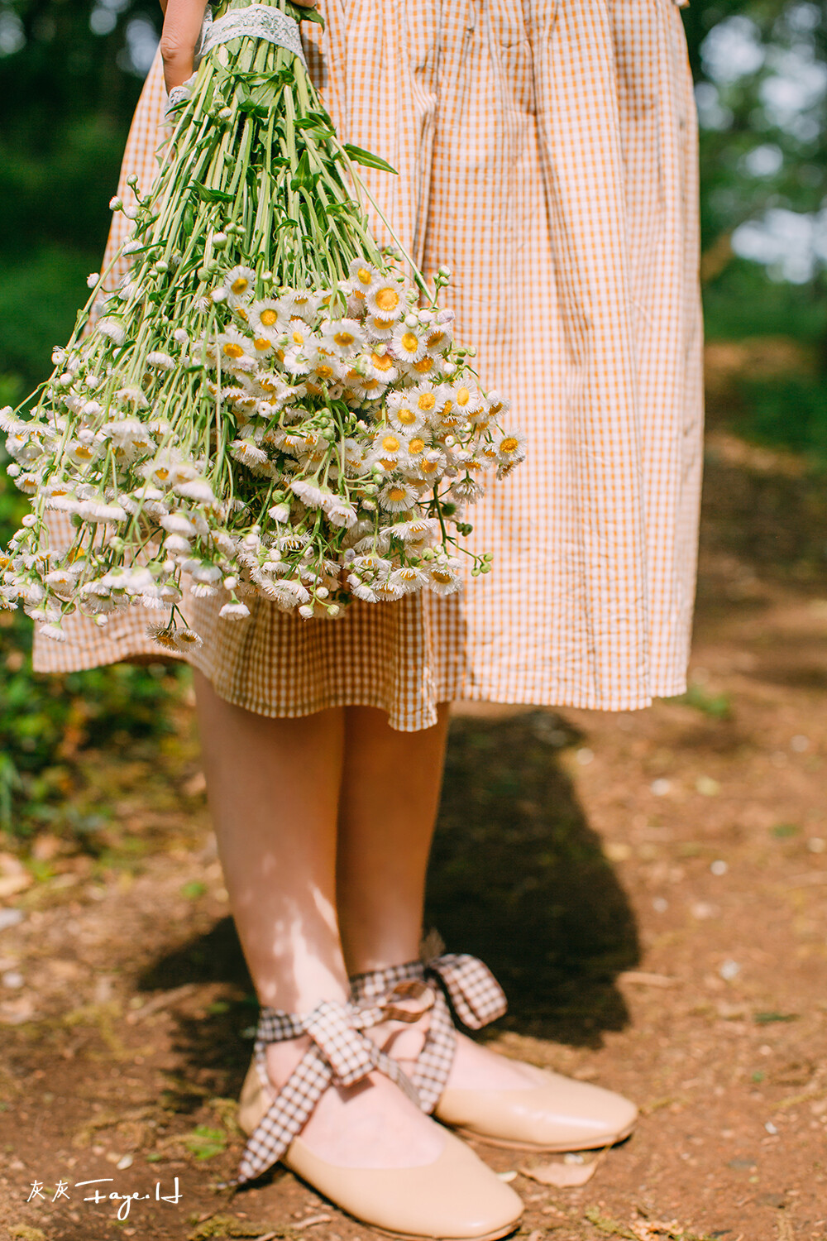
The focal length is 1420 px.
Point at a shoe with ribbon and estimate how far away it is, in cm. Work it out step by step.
Pixel: (494, 1109)
Edges: (371, 970), (596, 1147)
Apparent size = √((596 - 371)² + (1147 - 970)²) = 286 px
Physical size ≈ 23.4 cm
Depth = focal length × physical size / apparent size = 1420 × 23.4 / 286 = 116.2 cm
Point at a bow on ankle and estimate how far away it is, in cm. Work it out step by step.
Pixel: (324, 1066)
Edges: (235, 1183), (423, 987)
Apparent size = √((423 - 235)² + (1183 - 987)²) = 272 px
Physical size ≈ 20.7 cm
Depth = focal length × physical size / apparent size = 1420 × 20.7 / 272 = 108.1 cm
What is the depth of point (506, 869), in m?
1.623
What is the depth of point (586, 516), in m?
1.068
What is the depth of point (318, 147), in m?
0.933
